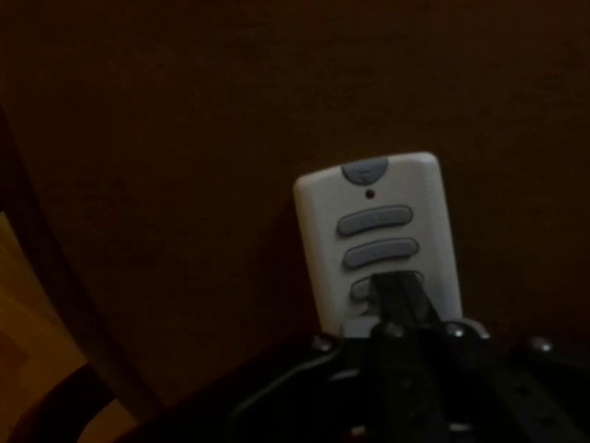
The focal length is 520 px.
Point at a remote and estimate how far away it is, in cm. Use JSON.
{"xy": [368, 202], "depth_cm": 17.6}
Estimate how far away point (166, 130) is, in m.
0.193
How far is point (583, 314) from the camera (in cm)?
20.4
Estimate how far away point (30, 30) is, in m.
0.187
